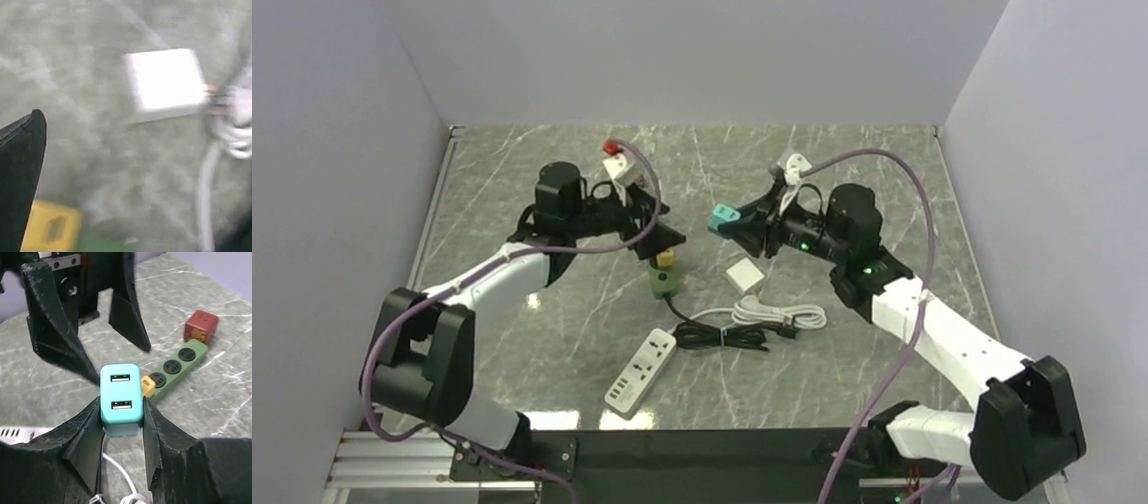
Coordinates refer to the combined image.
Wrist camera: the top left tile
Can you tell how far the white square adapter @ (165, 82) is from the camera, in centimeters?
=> about 34.3 cm
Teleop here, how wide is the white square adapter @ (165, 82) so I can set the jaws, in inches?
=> about 2.4 in
